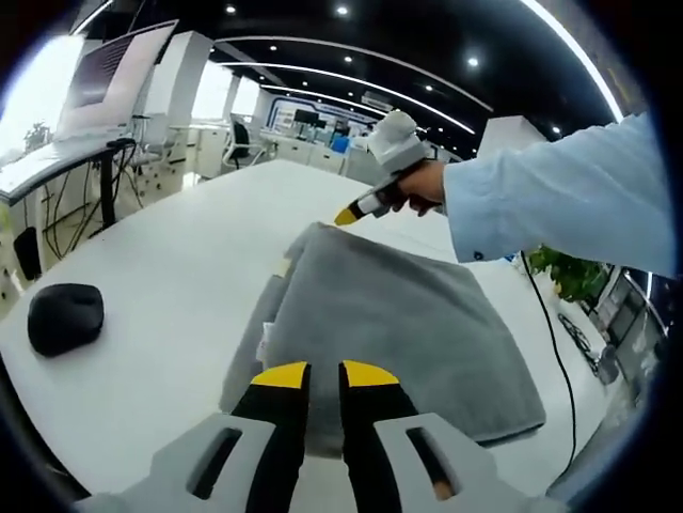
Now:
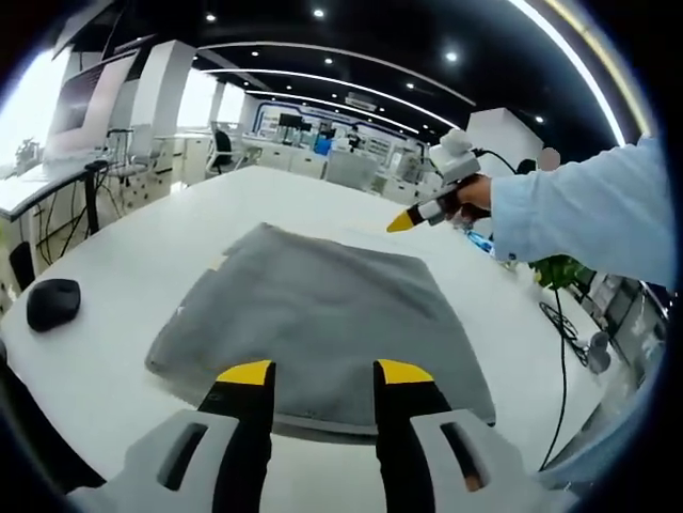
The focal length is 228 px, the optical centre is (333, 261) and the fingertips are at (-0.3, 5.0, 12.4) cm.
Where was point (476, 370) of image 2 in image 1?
[526, 378]
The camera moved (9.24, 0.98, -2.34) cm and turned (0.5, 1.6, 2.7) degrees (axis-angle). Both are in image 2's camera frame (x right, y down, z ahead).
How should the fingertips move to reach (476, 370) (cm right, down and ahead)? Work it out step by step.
Match in image 1: (526, 378)
Lens distortion: too large to triangulate
Depth by eye ~ 23.6 cm
Right of the camera ~ 19.4 cm
Down from the camera ~ 14.7 cm
From the fingertips = (right, down, depth) - fingertips = (19.4, 14.7, 23.6) - (-0.3, 5.0, 12.4) = (19.7, 9.7, 11.2) cm
Between the fingers? no
